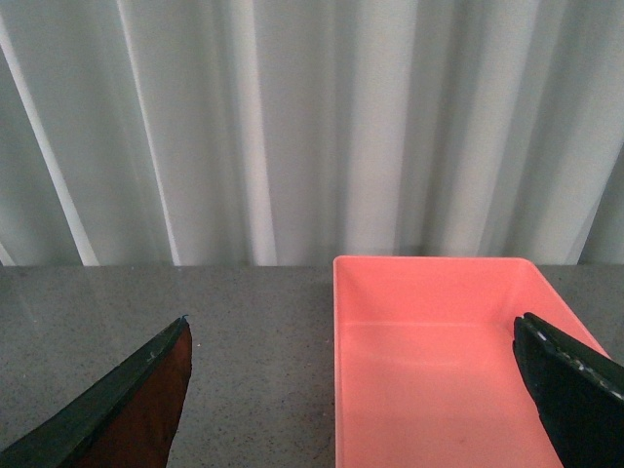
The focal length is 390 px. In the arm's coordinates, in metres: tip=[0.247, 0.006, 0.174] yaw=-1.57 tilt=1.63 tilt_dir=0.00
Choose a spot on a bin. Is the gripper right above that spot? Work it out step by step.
Bin: pixel (439, 362)
Where the gripper would land: below the picture
Error right in the picture ≈ 0.142 m
Error up in the picture ≈ 0.275 m
Picture right, in the arm's axes = (cos(yaw), sin(yaw)) = (cos(-1.57), sin(-1.57)) = (0.001, -1.000)
Picture up, in the arm's axes = (-sin(yaw), cos(yaw)) = (1.000, 0.001)
Move = error right × picture right + error up × picture up = 0.142 × (0.001, -1.000) + 0.275 × (1.000, 0.001) = (0.275, -0.142) m
Target = tip + move = (0.247, 0.006) + (0.275, -0.142) = (0.522, -0.136) m
Length of the move = √(0.275² + (-0.142)²) = 0.309 m
Lined up (within 0.02 m)? 0.309 ≥ 0.02, so no
